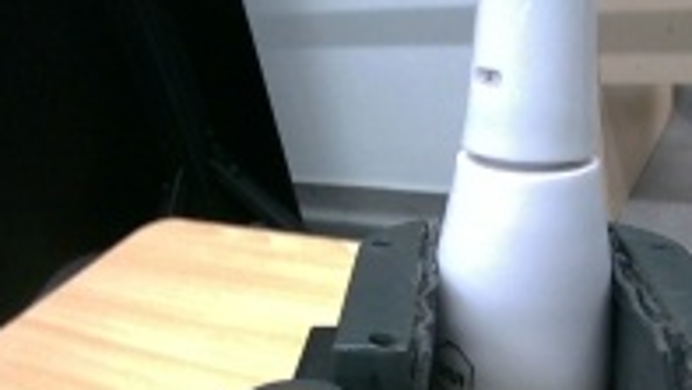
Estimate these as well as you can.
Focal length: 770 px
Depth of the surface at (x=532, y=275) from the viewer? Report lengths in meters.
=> It's roughly 0.085 metres from the lens.
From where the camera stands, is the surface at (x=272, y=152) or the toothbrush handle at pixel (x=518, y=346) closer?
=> The toothbrush handle at pixel (x=518, y=346) is in front.
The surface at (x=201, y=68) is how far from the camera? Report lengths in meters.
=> The camera is 1.478 metres from the surface at (x=201, y=68).
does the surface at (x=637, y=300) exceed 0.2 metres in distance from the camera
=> no
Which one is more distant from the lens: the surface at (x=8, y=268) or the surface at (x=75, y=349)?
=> My answer is the surface at (x=8, y=268).
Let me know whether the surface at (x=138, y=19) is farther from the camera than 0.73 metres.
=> yes
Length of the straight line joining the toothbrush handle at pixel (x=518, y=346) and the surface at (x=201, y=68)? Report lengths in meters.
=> 1.441 metres
